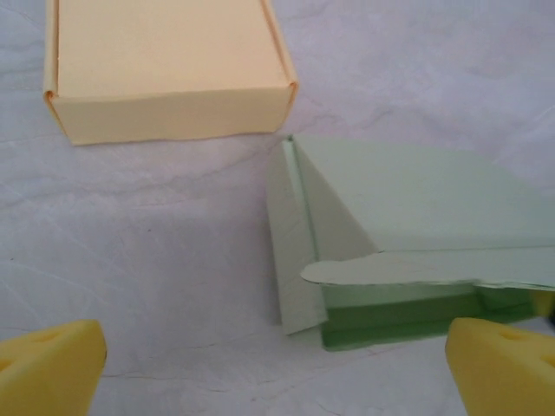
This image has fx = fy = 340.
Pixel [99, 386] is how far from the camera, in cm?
Estimated at 16.9 cm.
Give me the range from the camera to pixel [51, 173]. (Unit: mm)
The camera is 212 mm from pixel [51, 173].
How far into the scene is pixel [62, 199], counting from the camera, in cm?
The camera is 20.6 cm from pixel [62, 199].
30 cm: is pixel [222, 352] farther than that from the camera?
no
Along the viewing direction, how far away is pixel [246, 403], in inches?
Maybe 7.0 in.
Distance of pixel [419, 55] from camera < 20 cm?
no
